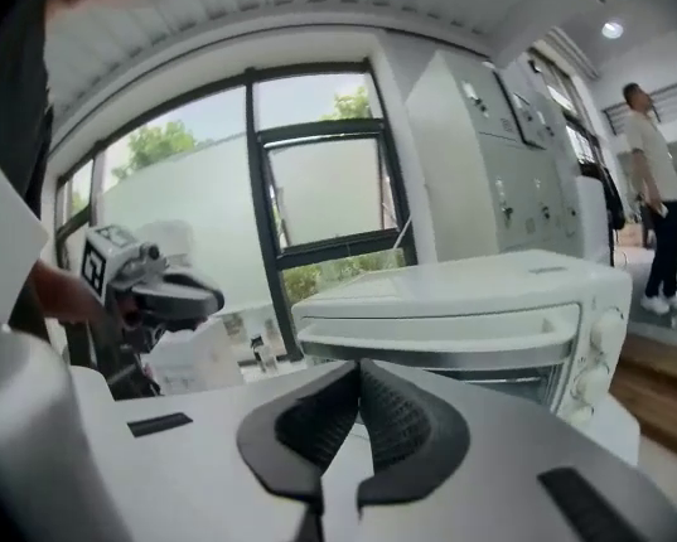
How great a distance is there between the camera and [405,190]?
1.150 m

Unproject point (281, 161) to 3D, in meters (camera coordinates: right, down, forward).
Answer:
(-0.409, -0.755, 1.205)

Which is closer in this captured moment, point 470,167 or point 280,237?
point 470,167

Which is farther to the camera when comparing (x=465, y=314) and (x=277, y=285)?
(x=277, y=285)

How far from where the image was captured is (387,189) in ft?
4.148

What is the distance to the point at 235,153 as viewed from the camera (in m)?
1.112

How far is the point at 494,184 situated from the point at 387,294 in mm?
674

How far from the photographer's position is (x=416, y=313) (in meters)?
0.193

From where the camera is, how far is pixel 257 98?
3.499ft

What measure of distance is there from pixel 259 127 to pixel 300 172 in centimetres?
44.0

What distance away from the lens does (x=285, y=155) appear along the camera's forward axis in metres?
1.196

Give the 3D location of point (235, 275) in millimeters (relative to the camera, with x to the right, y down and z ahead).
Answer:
(-683, 33, 1195)

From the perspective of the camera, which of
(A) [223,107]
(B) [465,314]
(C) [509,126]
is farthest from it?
(A) [223,107]

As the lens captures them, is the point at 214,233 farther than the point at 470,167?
Yes

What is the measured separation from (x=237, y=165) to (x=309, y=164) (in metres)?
0.493

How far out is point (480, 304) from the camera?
0.157m

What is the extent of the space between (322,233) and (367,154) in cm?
68.1

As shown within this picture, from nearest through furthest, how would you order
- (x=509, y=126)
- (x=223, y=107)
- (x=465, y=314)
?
(x=465, y=314) → (x=509, y=126) → (x=223, y=107)

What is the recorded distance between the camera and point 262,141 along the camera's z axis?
109.1cm

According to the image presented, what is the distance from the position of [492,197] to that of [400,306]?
65.1 centimetres

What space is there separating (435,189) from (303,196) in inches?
33.68

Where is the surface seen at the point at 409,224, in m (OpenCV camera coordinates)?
(0.468, -0.307, 1.191)

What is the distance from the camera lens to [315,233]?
129.8 centimetres
